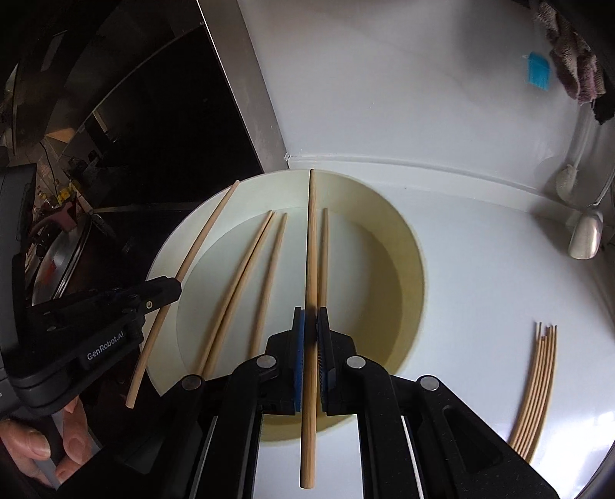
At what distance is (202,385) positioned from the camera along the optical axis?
0.205 feet

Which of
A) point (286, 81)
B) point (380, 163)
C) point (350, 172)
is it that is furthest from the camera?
point (350, 172)

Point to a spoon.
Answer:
[584,234]

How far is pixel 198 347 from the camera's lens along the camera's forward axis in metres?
0.227

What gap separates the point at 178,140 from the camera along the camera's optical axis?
0.284 metres

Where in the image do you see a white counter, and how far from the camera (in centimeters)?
(481, 269), 23.6 centimeters

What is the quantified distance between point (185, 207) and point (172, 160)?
4.66 inches

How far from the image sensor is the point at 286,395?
6.5cm

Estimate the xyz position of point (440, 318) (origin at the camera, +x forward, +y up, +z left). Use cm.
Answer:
(21.9, -6.2, -14.1)

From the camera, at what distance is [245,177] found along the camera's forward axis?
32.2 cm

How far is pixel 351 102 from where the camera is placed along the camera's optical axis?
10.27 inches

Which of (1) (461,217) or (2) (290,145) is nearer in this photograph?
(1) (461,217)

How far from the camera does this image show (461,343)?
0.198m

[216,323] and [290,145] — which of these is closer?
[216,323]

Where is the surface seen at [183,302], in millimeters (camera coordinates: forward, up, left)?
(265, -52, 158)

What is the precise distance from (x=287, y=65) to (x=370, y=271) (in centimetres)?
28.6

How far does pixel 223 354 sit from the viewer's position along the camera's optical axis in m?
0.217

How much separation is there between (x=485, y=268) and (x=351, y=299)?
0.181m

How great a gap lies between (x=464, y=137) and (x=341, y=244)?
233mm
